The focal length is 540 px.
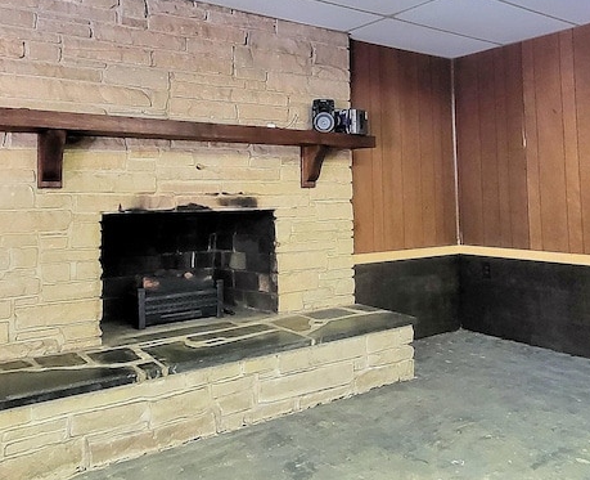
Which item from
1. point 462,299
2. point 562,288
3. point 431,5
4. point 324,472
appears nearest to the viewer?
point 324,472

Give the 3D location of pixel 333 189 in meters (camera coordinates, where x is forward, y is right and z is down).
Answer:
(3.87, 0.28, -0.37)

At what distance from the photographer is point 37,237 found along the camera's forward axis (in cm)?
286

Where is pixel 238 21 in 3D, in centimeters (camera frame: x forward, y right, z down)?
(340, -36, -140)

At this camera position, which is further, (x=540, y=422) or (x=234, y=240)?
(x=234, y=240)

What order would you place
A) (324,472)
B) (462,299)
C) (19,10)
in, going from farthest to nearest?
(462,299) → (19,10) → (324,472)

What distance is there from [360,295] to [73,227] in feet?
6.79

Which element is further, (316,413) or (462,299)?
(462,299)

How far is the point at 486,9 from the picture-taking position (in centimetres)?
333

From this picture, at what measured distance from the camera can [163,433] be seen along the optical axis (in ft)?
8.67

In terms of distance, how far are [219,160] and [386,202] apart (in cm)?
149

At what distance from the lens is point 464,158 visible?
4.60m

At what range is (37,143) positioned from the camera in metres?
2.83

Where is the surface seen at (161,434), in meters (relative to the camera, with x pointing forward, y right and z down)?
(2.64, -0.62, 0.90)

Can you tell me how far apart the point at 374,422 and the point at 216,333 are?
101 centimetres

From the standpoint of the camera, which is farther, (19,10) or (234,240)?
(234,240)

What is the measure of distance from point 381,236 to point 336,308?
755 mm

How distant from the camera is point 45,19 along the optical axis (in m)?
2.84

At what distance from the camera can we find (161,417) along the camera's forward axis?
263 centimetres

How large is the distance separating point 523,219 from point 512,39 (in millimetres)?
1416

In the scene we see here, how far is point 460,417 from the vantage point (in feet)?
9.21

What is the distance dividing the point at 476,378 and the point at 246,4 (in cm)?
276

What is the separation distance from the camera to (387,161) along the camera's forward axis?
4.25 m
